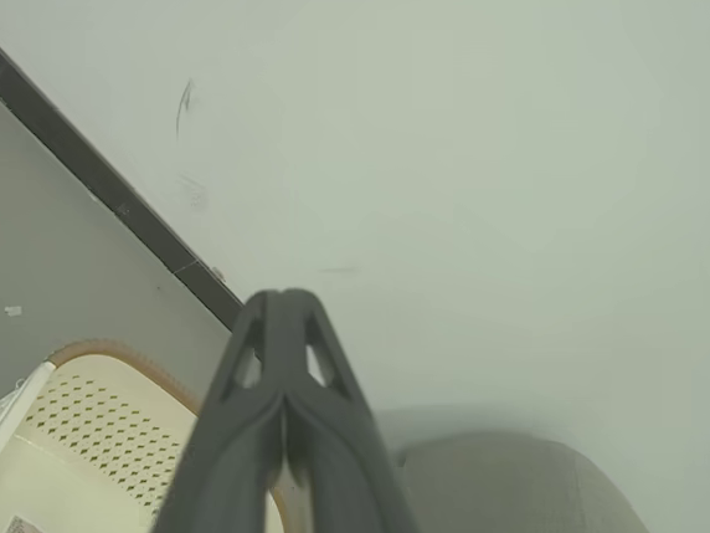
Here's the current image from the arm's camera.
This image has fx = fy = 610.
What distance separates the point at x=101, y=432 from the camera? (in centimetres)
49.9 centimetres
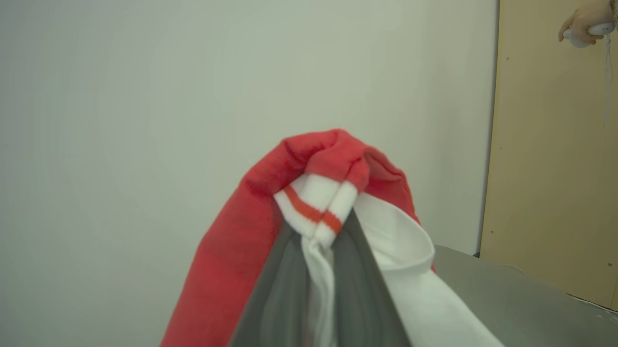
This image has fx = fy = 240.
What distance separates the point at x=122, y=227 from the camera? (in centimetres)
43.3 centimetres
